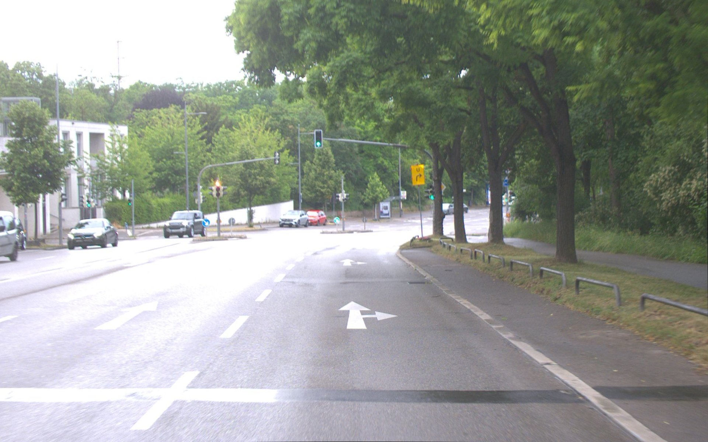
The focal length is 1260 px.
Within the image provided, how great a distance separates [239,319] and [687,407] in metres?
9.72

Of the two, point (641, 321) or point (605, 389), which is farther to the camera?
point (641, 321)

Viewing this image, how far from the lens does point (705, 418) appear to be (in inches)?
373

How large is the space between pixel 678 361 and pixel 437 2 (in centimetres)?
474

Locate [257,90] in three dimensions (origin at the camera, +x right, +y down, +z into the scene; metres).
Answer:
(-2.23, -2.98, 30.01)

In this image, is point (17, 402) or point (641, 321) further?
point (641, 321)

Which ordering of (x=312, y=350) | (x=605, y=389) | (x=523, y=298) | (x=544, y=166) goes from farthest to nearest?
(x=544, y=166), (x=523, y=298), (x=312, y=350), (x=605, y=389)

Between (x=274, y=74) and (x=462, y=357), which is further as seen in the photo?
(x=274, y=74)

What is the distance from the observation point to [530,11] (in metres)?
13.0

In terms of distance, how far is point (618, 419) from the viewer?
949cm

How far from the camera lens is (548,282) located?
79.5 feet

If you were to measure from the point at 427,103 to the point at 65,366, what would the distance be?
27.9 meters

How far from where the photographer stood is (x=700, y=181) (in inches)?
1390

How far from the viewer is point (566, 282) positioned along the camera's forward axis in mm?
23192

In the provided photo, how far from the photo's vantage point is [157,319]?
60.5 feet

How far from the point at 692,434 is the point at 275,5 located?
48.2 feet

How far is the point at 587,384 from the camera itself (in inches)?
452

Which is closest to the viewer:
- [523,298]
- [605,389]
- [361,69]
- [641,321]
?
[605,389]

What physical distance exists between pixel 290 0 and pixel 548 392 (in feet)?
41.3

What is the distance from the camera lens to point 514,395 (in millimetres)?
10954

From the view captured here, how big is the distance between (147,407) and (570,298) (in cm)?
1154

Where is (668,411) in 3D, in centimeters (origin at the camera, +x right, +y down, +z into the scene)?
(245, 150, 976)

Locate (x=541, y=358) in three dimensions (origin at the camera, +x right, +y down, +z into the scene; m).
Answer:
(2.02, 1.51, 13.45)
